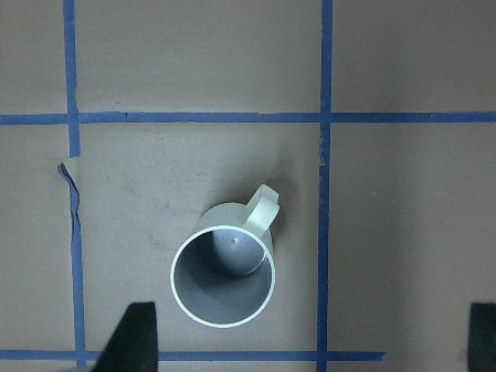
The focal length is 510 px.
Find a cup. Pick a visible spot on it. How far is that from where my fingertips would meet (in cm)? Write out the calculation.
Where the fingertips would meet: at (308, 314), depth ~ 16.0 cm
Cup: at (223, 269), depth ~ 49.9 cm
Ahead = object depth - fingertip depth = 49.9 - 16.0 = 33.9 cm
Right of the fingertips ~ -5.8 cm
Down from the fingertips ~ 8.0 cm
Straight-line distance = sqrt(ahead**2 + right**2 + down**2) = sqrt(33.9**2 + (-5.8)**2 + 8.0**2) = 35.3 cm
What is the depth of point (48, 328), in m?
0.508
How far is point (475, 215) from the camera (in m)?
0.497
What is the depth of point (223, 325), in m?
0.418
